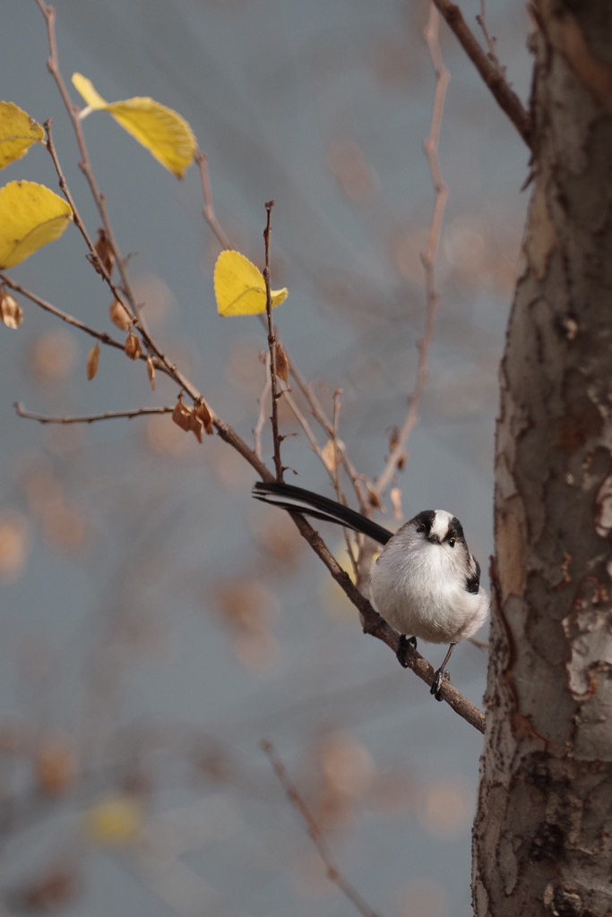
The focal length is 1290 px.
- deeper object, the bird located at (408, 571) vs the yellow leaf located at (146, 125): The bird
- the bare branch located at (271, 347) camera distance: 0.557 meters
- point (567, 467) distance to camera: 0.443 meters
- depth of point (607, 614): 0.455 meters
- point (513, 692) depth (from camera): 0.474 meters
